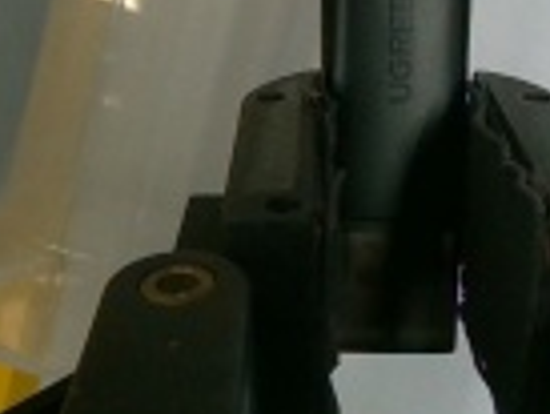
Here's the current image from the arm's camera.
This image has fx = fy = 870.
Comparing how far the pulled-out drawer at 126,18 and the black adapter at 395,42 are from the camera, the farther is the pulled-out drawer.
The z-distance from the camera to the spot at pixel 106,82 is 264 mm.
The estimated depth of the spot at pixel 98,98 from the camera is 265 mm.
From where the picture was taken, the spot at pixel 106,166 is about 266 mm away.
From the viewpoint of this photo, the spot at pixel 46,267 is 252 mm away.
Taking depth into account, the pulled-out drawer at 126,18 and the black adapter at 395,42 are 186 mm apart.
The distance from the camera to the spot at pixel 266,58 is 255 mm.
